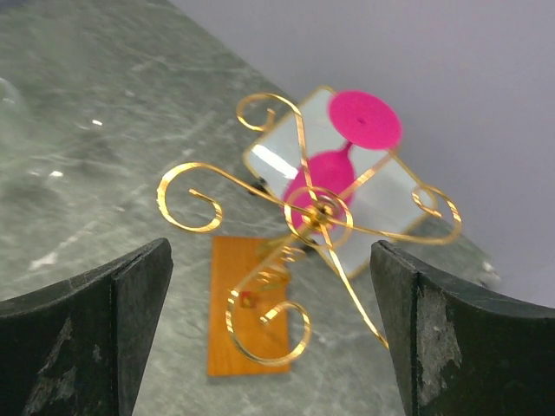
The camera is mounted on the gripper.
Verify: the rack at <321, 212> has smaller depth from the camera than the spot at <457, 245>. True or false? True.
